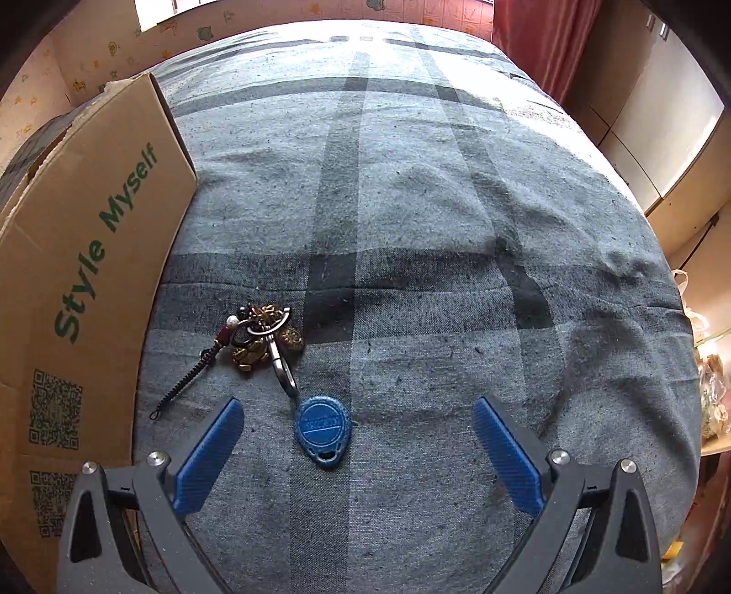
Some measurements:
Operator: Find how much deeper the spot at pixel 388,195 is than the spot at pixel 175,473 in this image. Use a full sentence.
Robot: Along the optical axis, the spot at pixel 388,195 is offset behind the spot at pixel 175,473 by 0.116 m.
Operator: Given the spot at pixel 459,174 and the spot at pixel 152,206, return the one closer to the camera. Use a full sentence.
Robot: In this photo, of the spot at pixel 459,174 and the spot at pixel 152,206, the one closer to the camera is the spot at pixel 152,206.
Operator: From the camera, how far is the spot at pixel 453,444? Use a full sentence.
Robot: From where the picture was taken, the spot at pixel 453,444 is about 0.120 m away.
